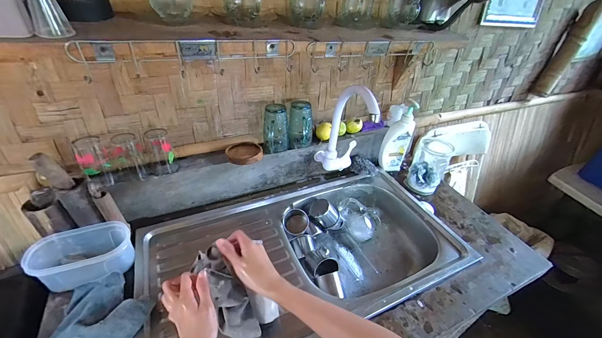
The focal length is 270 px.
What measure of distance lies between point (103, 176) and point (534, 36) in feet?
5.623

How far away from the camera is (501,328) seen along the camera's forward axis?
56.96 inches

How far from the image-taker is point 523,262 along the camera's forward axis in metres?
0.661

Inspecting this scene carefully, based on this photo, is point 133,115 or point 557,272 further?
point 557,272

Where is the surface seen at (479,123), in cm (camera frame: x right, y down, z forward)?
(77.8, -20.1, 116.0)

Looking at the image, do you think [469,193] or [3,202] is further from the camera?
[469,193]

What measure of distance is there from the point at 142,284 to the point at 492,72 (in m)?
1.461

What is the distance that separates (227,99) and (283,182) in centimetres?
29.4

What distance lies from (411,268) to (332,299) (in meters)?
0.292

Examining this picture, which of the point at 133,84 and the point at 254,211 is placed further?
the point at 254,211

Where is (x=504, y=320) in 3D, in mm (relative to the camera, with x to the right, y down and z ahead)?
(1130, 839, 1472)

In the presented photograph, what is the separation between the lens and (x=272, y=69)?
2.406 feet

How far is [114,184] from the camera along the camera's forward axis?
0.624 m

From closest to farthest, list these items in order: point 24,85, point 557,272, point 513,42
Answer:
point 24,85, point 513,42, point 557,272

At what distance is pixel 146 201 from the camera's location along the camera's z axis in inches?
26.28

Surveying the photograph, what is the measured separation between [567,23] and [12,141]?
2.013m

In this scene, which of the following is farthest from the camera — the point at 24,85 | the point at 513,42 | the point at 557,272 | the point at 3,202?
the point at 557,272

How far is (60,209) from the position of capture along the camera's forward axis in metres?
0.534

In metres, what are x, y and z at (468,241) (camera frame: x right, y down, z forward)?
(0.436, 0.191, 0.693)

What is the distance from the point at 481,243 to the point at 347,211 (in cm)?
35.6

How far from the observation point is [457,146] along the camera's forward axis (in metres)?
1.180

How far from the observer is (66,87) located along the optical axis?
0.554 meters

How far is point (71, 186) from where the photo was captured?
52.4cm
